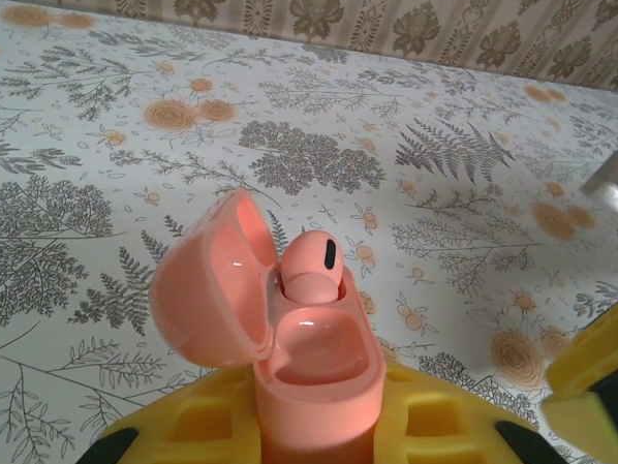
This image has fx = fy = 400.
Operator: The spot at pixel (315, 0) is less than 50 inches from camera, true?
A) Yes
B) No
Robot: A)
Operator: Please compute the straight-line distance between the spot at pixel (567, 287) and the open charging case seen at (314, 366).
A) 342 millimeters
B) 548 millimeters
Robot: A)
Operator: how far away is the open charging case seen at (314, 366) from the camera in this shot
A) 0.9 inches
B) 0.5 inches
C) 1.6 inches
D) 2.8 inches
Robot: D)
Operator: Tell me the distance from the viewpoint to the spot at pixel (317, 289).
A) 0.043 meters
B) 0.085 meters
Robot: B)
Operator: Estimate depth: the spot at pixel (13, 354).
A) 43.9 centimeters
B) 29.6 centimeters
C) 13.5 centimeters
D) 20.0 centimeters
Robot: D)
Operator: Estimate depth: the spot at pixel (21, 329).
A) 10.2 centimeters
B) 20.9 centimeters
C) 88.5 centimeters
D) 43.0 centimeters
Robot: B)
